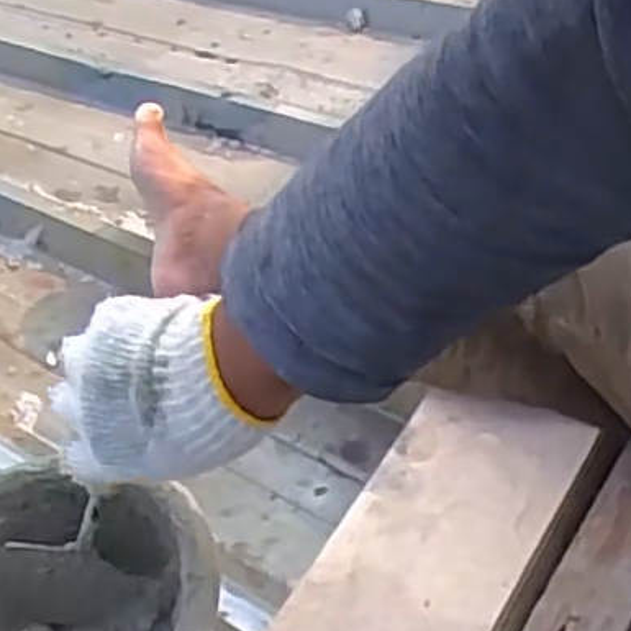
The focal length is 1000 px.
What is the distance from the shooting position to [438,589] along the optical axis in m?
0.621

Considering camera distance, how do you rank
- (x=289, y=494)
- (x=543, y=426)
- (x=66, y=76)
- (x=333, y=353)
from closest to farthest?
(x=333, y=353), (x=543, y=426), (x=289, y=494), (x=66, y=76)

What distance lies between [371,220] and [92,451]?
214 millimetres

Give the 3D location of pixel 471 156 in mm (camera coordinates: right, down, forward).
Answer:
(53, -54, 343)

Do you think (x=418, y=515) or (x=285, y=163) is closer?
(x=418, y=515)

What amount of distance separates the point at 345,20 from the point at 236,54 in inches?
5.94

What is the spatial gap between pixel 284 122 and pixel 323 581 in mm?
635

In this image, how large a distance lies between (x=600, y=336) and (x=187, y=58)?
35.86 inches

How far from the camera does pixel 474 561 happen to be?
62.8 cm

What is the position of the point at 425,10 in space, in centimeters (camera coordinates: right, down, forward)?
(13.8, -38.2, 125.8)

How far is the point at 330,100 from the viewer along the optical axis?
1.193 m

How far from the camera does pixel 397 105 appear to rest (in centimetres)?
36.0

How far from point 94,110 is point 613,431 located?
0.852 meters

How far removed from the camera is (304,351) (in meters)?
0.415

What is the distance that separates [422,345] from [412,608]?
259 millimetres

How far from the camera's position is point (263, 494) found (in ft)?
2.663

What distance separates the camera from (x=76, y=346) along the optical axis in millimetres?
540

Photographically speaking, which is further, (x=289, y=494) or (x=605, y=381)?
(x=289, y=494)

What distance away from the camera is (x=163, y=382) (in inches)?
18.91

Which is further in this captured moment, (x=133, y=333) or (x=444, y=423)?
(x=444, y=423)

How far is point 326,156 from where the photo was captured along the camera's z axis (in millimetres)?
390

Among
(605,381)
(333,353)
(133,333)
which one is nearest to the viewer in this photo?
(333,353)

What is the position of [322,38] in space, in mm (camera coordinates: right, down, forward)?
(9, -361, 1309)
